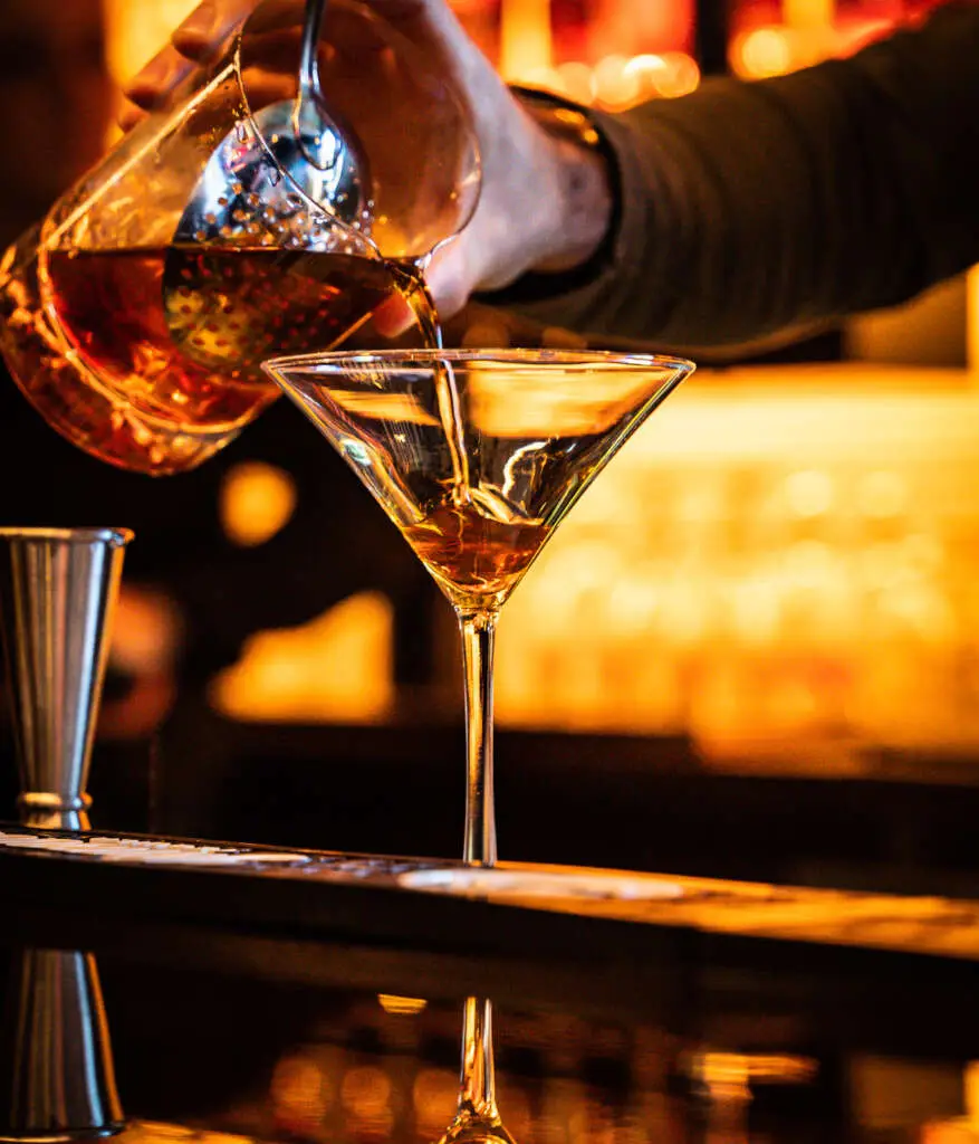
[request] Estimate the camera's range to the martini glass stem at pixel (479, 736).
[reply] 73.3 centimeters.
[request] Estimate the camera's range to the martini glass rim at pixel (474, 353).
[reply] 71.8 centimeters.
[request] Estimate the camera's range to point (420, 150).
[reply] 83.6 centimeters.
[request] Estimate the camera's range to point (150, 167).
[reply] 82.2 centimeters.
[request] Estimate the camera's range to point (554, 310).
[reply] 107.7 centimeters.
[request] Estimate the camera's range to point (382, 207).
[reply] 83.0 centimeters.
